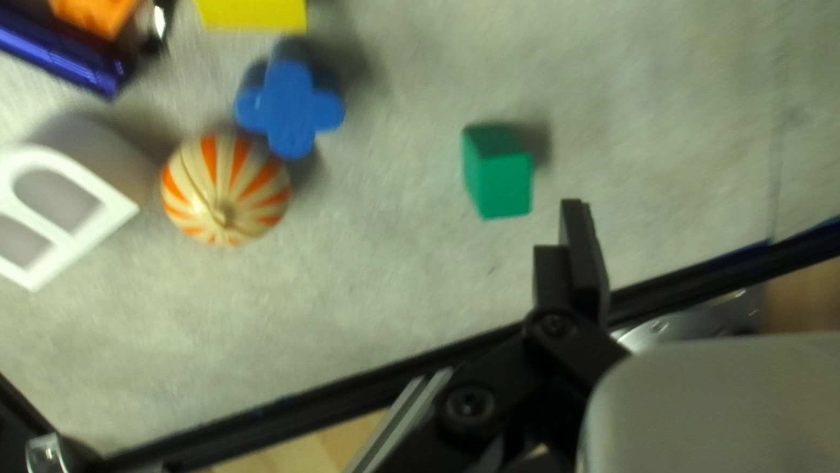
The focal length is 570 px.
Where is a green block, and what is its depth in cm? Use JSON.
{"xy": [496, 159], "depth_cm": 28.2}
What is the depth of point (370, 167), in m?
0.310
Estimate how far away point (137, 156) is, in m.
0.268
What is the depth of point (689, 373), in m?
0.076
